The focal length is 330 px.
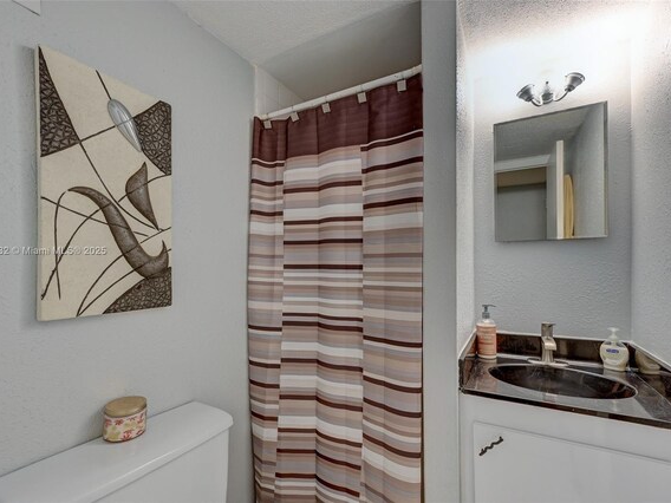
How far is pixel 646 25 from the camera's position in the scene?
3.88 ft

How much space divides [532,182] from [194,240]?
4.88ft

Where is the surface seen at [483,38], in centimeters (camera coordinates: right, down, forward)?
(60, -87, 133)

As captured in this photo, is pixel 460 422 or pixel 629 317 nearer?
pixel 460 422

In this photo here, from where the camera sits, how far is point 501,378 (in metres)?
1.25

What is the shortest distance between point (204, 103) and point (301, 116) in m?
0.41

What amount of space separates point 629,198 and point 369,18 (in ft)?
4.16

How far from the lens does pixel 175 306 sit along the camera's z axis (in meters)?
1.19

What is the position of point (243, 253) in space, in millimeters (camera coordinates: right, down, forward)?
(-423, 8, 1497)

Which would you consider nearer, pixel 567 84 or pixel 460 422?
pixel 460 422

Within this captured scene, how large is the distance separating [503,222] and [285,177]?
103 cm

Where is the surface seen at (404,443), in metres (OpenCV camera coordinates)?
(0.24, 0.68, 1.15)

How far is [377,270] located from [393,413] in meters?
0.52

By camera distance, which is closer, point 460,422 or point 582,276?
point 460,422

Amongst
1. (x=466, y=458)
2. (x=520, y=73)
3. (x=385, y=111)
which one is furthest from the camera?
(x=520, y=73)

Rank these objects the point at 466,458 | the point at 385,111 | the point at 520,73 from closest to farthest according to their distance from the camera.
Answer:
the point at 466,458 → the point at 385,111 → the point at 520,73

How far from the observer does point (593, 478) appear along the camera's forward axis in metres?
0.91

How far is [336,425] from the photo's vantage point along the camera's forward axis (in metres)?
1.32

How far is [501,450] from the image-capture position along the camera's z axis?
101cm

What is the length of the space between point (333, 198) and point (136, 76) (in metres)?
0.80

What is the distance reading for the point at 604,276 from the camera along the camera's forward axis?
4.47 ft

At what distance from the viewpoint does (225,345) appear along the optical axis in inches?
55.0

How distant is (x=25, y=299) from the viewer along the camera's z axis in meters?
0.83
